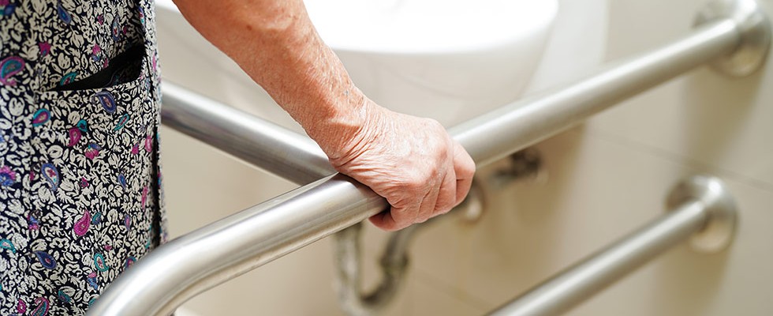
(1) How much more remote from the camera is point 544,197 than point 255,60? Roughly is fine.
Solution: Approximately 60cm
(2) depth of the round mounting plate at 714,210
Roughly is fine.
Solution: Approximately 119cm
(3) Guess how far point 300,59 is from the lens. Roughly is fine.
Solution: Approximately 76cm
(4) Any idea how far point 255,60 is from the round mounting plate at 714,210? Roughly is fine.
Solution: Approximately 60cm
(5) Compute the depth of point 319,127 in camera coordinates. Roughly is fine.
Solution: Approximately 80cm
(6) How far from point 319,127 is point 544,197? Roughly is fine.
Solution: Approximately 60cm
